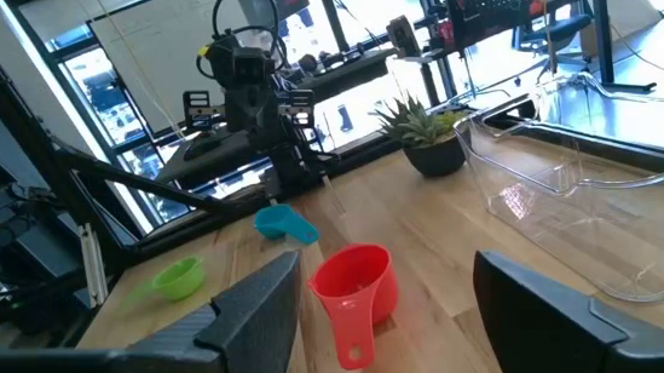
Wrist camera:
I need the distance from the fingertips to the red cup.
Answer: about 22.1 cm
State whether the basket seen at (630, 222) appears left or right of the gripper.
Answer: right
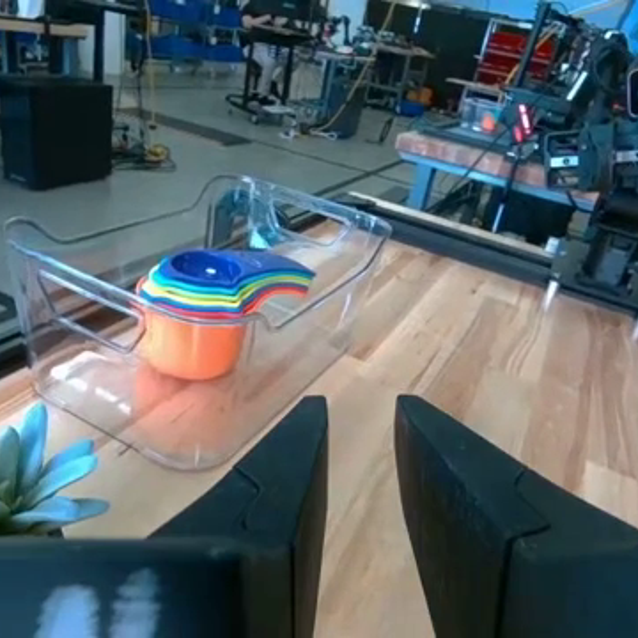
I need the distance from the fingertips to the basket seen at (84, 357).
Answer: about 31.0 cm
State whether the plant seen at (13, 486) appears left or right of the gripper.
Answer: left
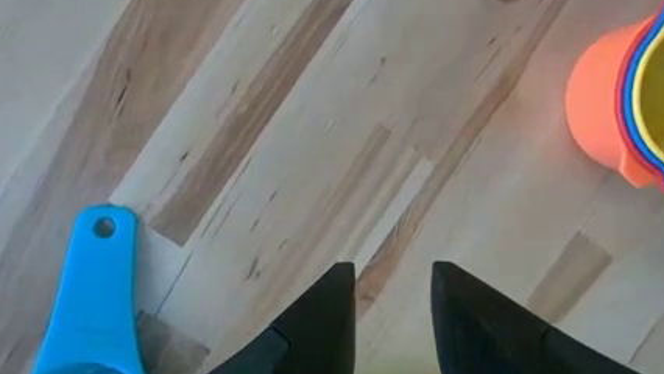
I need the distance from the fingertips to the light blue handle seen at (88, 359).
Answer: about 19.6 cm
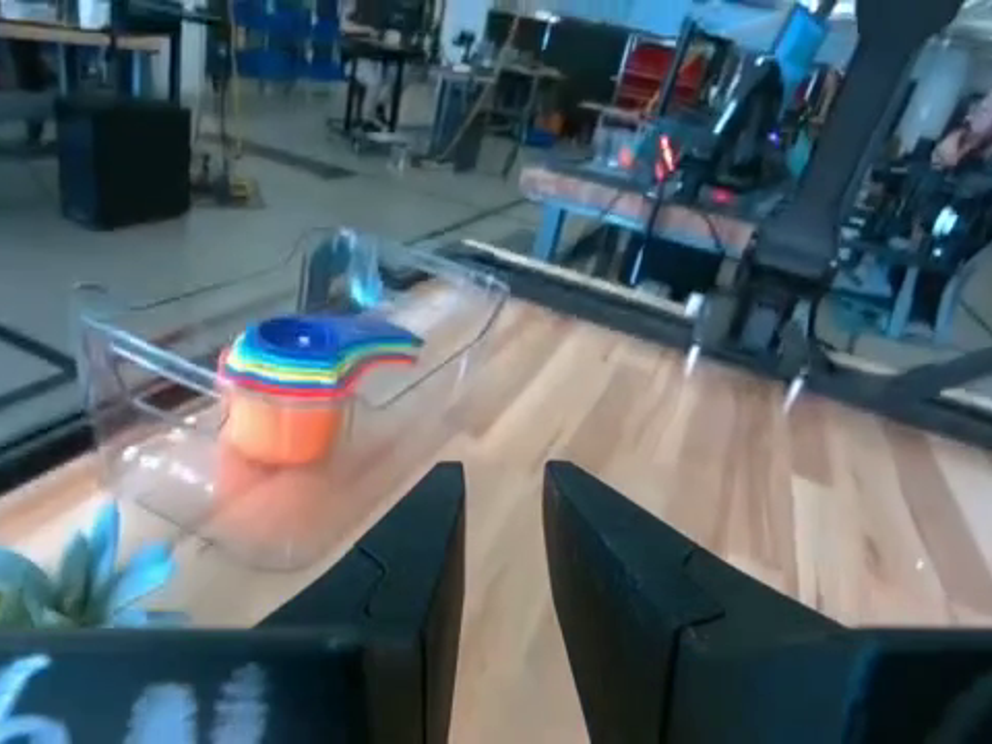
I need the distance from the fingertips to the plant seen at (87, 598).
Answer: about 15.3 cm
